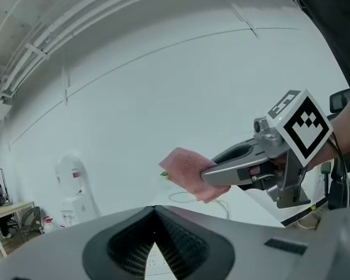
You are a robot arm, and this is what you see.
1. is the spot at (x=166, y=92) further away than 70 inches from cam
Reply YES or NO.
NO.
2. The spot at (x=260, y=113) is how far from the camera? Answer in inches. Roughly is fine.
43 inches.
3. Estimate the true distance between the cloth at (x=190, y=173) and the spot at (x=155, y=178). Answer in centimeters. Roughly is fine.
101 centimeters.
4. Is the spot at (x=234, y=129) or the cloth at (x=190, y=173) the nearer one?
The cloth at (x=190, y=173).
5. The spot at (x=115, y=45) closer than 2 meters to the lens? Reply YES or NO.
YES.
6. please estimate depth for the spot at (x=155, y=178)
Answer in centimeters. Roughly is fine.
114 centimeters.
